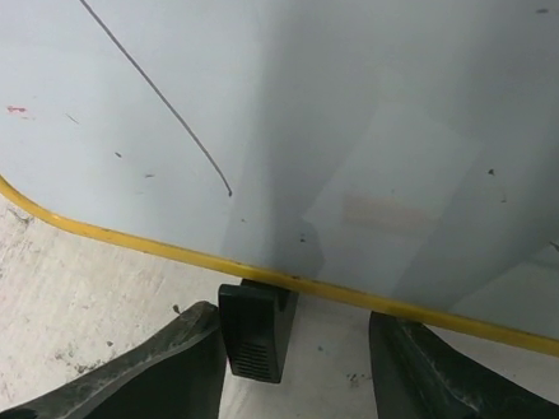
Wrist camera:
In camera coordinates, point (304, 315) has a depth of 155 millimeters.
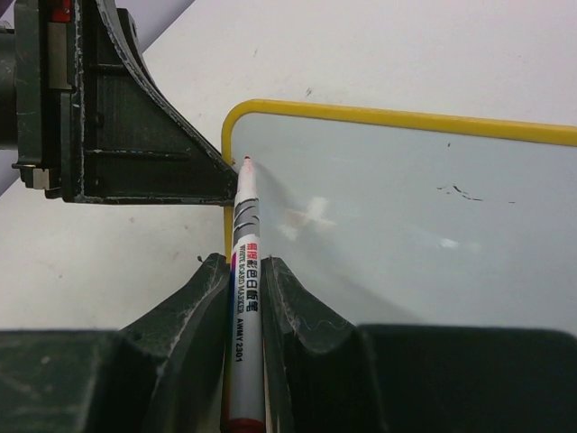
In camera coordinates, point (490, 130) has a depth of 143 millimeters.
